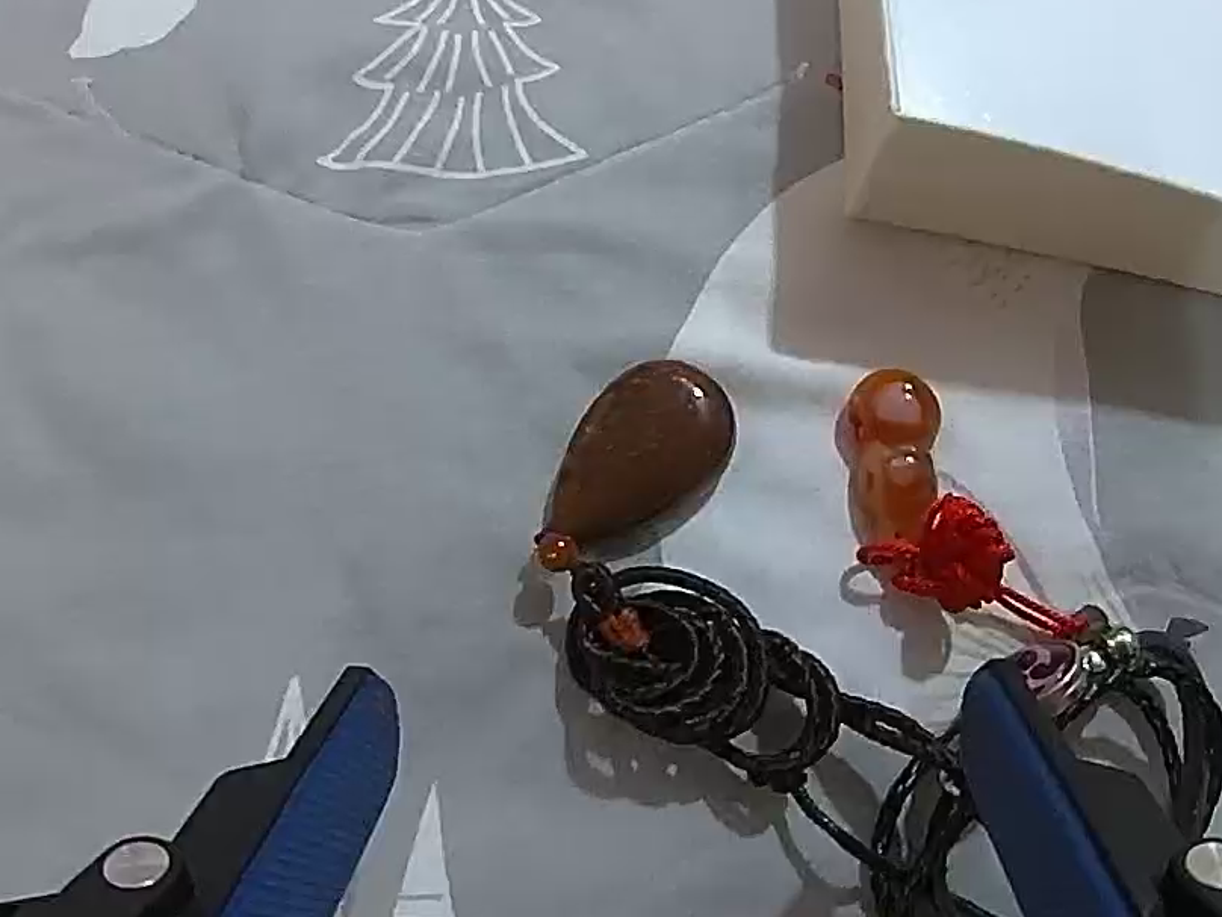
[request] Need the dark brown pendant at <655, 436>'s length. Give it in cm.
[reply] 3.7
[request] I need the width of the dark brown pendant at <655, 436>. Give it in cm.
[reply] 2.1
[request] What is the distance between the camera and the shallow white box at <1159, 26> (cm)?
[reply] 21.8
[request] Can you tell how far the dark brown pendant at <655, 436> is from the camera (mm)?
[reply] 156
